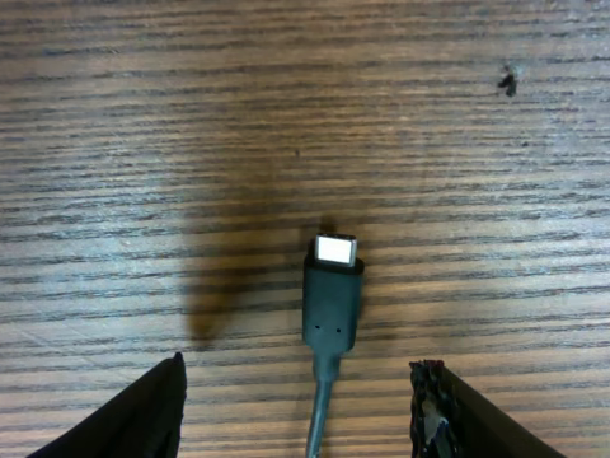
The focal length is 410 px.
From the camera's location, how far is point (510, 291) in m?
0.095

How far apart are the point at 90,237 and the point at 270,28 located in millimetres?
55

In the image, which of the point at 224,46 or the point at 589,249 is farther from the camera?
the point at 589,249

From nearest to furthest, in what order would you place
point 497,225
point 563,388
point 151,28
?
point 151,28
point 497,225
point 563,388

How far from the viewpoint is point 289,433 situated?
0.402 ft

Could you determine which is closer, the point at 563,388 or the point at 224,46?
the point at 224,46

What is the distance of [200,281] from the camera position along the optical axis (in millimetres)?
92

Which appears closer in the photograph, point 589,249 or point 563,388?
point 589,249

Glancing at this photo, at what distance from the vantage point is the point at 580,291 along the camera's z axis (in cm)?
9.6

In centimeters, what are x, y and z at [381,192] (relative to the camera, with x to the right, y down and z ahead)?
(1.5, -0.7, 8.1)

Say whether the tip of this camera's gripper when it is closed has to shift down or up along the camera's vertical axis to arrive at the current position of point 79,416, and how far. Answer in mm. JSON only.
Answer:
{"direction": "down", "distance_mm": 19}

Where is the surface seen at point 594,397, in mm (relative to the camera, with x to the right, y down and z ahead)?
(82, 48, 117)

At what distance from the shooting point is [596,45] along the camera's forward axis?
68 millimetres

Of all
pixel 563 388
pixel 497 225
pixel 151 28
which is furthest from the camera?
pixel 563 388

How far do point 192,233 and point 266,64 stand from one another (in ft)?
0.122

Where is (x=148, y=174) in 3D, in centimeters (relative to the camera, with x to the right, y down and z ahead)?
(-3.0, -1.0, 7.8)

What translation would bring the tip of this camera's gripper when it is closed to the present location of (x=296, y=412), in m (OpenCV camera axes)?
(-0.002, 0.018, 0.023)

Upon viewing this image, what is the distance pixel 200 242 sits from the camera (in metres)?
0.086

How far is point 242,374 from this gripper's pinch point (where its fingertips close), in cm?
2.1

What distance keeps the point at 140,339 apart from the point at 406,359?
0.220 ft

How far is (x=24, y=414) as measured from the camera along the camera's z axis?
0.116 meters

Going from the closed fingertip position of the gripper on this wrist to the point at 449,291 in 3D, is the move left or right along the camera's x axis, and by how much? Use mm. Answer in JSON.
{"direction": "right", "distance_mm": 34}

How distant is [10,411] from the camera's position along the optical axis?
115mm

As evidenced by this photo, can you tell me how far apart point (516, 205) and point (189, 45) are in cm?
6.9

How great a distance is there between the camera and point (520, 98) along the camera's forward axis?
72 mm

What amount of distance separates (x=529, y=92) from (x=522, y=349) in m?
0.066
